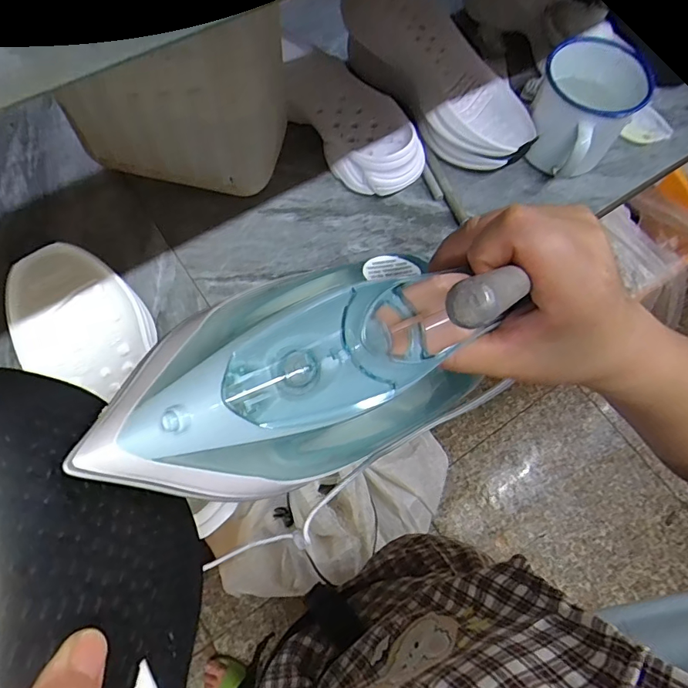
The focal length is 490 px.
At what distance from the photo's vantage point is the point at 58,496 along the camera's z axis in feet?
0.543

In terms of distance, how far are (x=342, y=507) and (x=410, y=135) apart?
0.693m

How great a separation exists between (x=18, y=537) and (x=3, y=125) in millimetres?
578

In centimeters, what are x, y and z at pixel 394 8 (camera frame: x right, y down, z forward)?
(5.5, -36.7, 53.2)

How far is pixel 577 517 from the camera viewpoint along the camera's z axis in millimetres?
1321

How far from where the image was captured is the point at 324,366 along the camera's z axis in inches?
6.95

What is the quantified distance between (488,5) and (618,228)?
58.2 cm

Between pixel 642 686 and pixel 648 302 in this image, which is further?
pixel 648 302

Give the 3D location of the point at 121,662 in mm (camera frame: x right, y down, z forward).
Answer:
(-83, 118, 180)

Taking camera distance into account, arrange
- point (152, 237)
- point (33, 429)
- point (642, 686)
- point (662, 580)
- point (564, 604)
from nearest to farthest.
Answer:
point (33, 429) → point (642, 686) → point (564, 604) → point (152, 237) → point (662, 580)

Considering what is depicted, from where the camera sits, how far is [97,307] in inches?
17.66

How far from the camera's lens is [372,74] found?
1.796 ft

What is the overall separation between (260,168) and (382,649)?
42.9 cm

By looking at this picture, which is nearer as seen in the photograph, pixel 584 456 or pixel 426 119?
pixel 426 119

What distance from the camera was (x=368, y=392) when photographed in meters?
0.186

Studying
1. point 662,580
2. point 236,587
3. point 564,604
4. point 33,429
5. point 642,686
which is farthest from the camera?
point 662,580

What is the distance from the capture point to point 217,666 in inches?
44.60

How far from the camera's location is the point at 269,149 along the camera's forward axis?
1.599ft

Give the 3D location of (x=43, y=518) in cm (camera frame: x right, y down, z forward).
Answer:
(-9.7, 5.7, 15.8)

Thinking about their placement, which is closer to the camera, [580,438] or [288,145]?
[288,145]

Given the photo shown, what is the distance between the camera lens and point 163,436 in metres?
0.170

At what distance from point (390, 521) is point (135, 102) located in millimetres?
888

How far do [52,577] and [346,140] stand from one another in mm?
482
